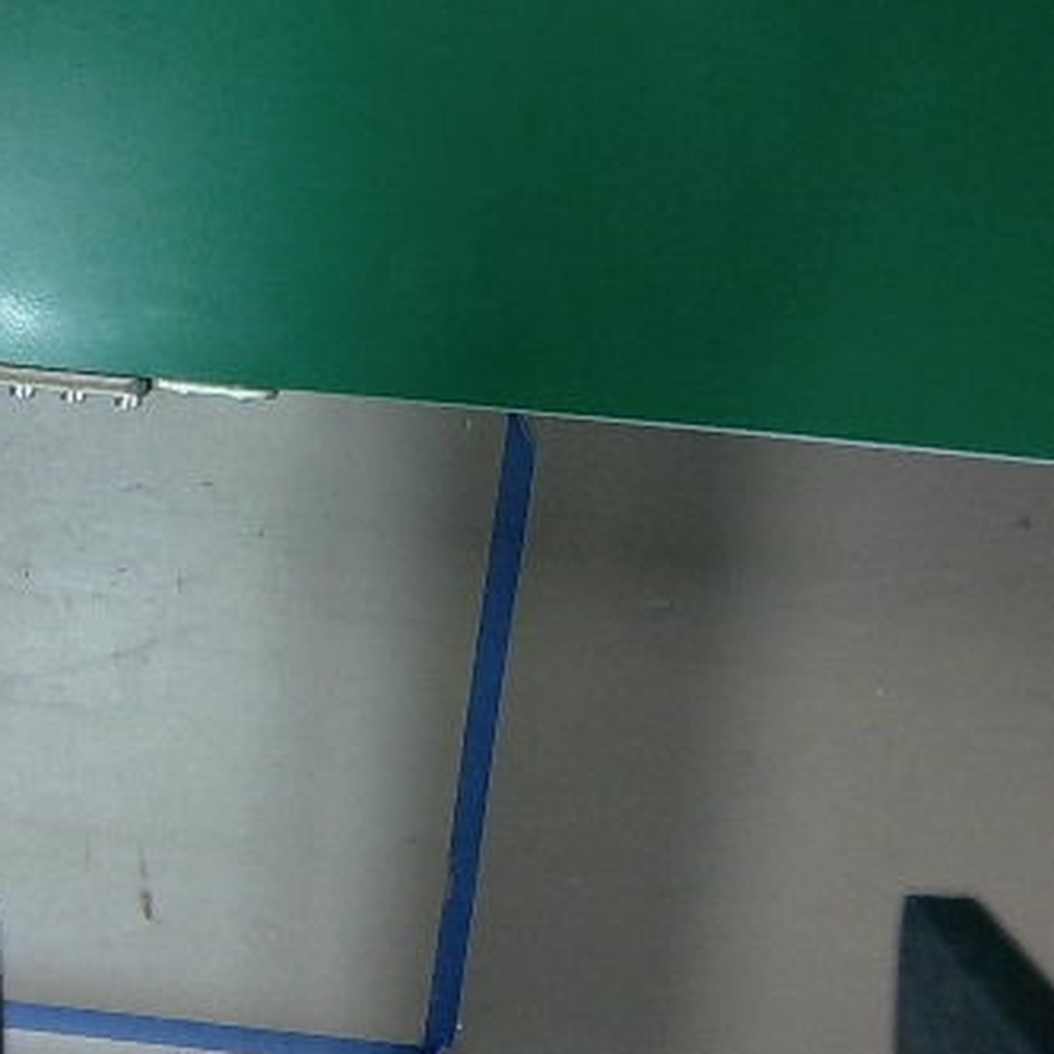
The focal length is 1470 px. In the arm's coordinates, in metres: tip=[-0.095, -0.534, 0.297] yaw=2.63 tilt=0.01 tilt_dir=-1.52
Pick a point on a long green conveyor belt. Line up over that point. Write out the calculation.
Long green conveyor belt: at (287, 90)
Spot straight below the gripper: (399, 476)
Error right in the picture ≈ -0.028 m
Error up in the picture ≈ 0.114 m
Picture right, in the arm's axes = (cos(yaw), sin(yaw)) = (cos(2.63), sin(2.63)) = (-0.872, 0.490)
Picture up, in the arm's axes = (-sin(yaw), cos(yaw)) = (-0.490, -0.872)
Move = error right × picture right + error up × picture up = -0.028 × (-0.872, 0.490) + 0.114 × (-0.490, -0.872) = (-0.031, -0.113) m
Goal = tip + move = (-0.095, -0.534) + (-0.031, -0.113) = (-0.126, -0.647) m
Length of the move = √((-0.031)² + (-0.113)²) = 0.117 m
Lined up before the move (within 0.02 m)? 0.117 ≥ 0.02, so no
